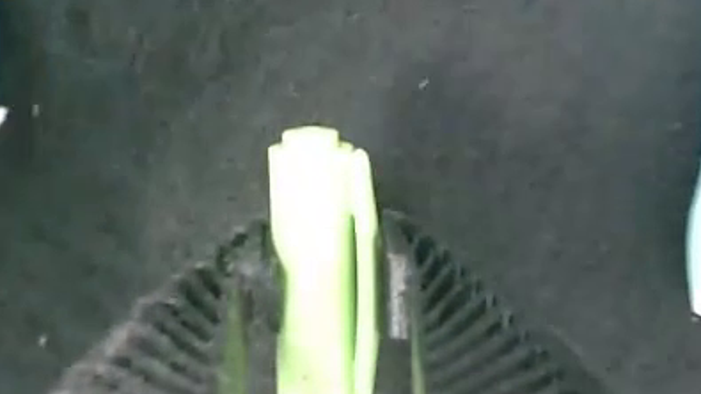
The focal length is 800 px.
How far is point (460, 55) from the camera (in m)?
0.147
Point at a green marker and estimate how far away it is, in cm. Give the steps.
Location: (322, 196)
Edge pixels: (277, 351), (377, 349)
Apparent span = √((377 − 277)² + (351 − 349)²) = 100 px
Physical span ≈ 1.6 cm
Distance = focal length × physical span ÷ apparent span = 800 × 1.6 ÷ 100 = 12.8 cm
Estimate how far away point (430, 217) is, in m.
0.153
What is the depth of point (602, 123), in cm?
15.0
